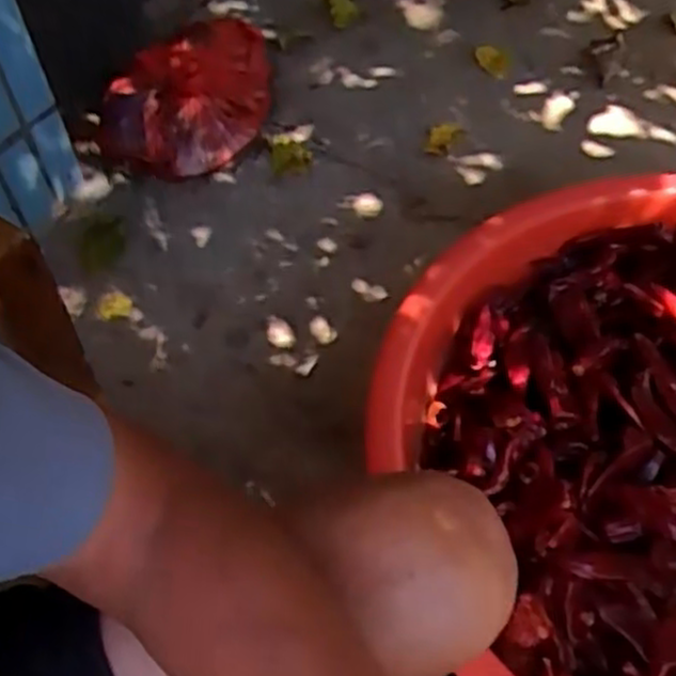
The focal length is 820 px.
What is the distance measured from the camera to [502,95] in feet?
3.828

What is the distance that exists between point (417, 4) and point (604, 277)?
0.696 meters

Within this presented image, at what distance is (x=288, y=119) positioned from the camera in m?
1.184

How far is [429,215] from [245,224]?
9.84 inches

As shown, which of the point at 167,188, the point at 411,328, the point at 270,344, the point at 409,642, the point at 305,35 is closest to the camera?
the point at 409,642

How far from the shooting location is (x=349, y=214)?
1106 mm

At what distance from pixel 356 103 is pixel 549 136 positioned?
28.2 centimetres

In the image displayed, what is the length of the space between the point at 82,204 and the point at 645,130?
2.538ft

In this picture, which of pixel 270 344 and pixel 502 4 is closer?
pixel 270 344

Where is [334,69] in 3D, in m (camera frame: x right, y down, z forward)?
(-0.005, -0.401, 1.221)

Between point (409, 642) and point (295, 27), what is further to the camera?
point (295, 27)

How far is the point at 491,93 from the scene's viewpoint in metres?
1.173

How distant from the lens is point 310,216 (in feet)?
3.654

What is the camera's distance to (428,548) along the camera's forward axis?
1.214 ft

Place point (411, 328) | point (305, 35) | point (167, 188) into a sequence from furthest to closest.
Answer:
point (305, 35)
point (167, 188)
point (411, 328)

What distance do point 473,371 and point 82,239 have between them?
570 millimetres

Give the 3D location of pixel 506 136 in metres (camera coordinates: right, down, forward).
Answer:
(0.231, -0.277, 1.128)

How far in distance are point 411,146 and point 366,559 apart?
86.7 cm

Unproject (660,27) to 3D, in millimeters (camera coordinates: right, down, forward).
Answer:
(478, -461, 1230)

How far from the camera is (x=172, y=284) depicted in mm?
1047

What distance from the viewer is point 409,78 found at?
3.972ft

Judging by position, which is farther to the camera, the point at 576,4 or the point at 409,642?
the point at 576,4

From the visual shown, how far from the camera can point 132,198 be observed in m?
1.110
